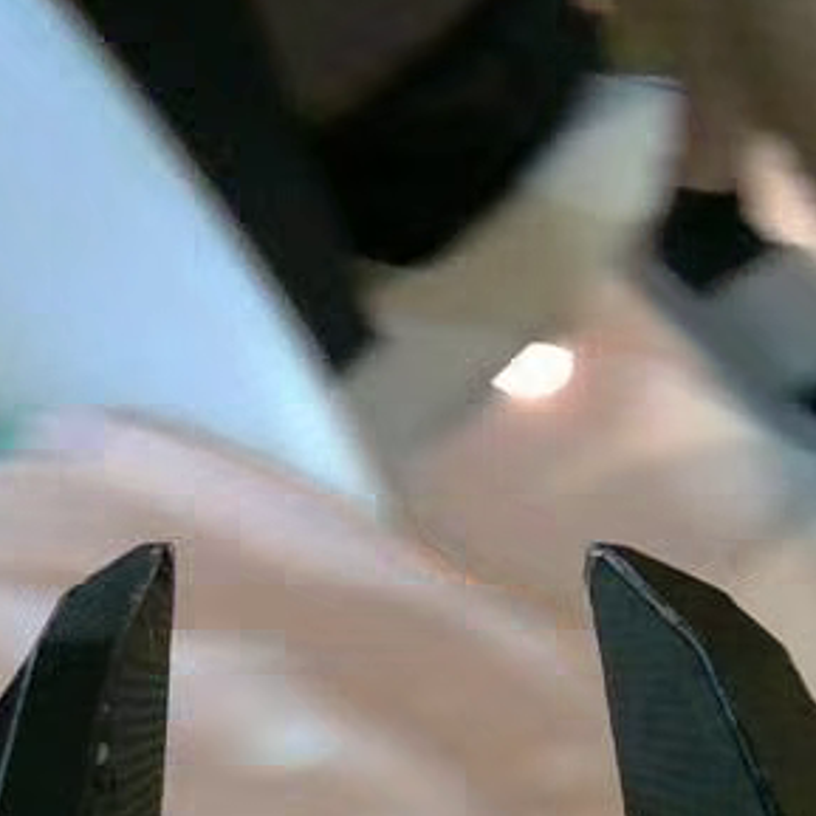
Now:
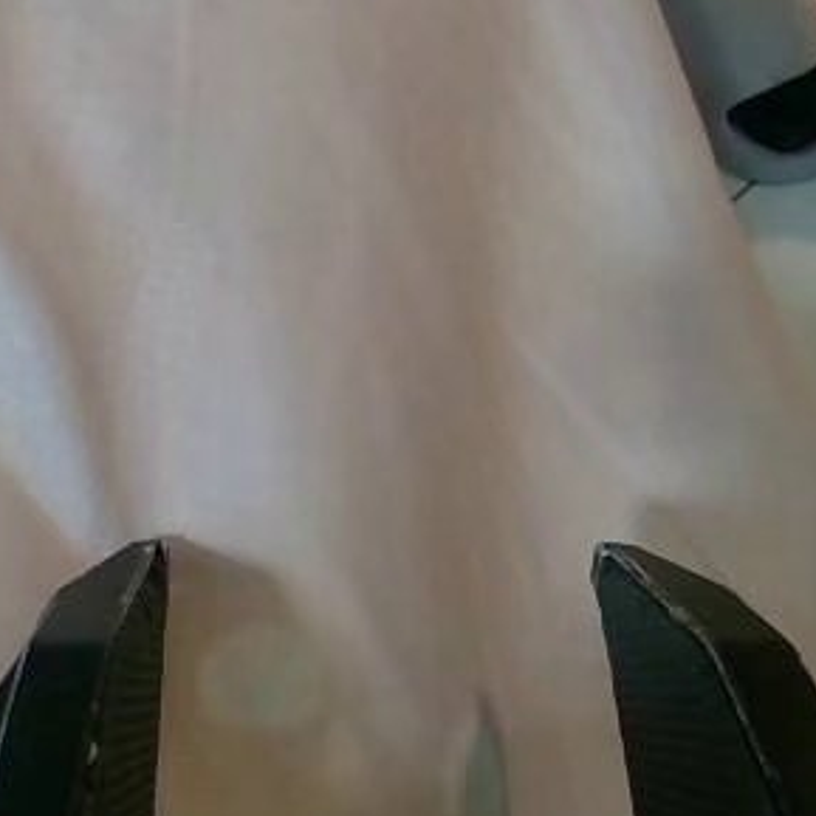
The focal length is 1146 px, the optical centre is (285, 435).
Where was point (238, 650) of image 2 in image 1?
out of view
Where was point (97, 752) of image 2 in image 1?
on the gripper
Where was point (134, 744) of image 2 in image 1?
on the gripper
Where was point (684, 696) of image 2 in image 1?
on the gripper
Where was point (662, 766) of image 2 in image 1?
on the gripper
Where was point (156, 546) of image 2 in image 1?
on the gripper
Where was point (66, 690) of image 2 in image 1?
on the gripper
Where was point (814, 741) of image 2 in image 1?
on the gripper
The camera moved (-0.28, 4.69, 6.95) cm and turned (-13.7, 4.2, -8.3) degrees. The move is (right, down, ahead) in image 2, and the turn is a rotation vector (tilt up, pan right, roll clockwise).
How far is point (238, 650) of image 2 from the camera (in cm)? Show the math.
In image 1: out of view, so can't triangulate
Depth by eye ≈ 11.7 cm
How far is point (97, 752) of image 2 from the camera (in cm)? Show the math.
In image 1: it moves with the camera, so can't triangulate
Depth by eye ≈ 8.0 cm
